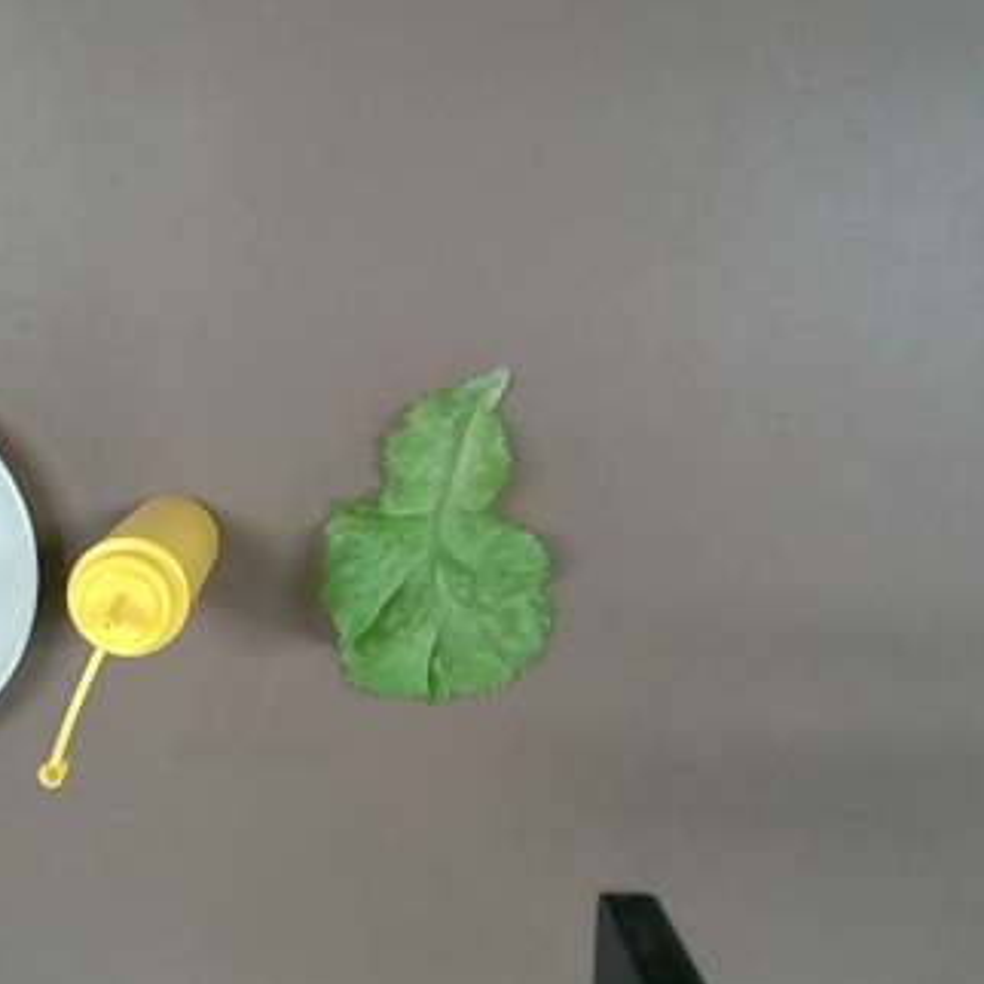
Operator: A lid slides in horizontally and hides the yellow squeeze bottle near (135, 585) only after hiding the green lettuce leaf. From which side of the image does it enter: left or right?
Robot: right
Operator: Suppose the yellow squeeze bottle near (135, 585) stays put and the green lettuce leaf gets nudged toward it. Seen from the camera, does the green lettuce leaf slide right or left?
Robot: left
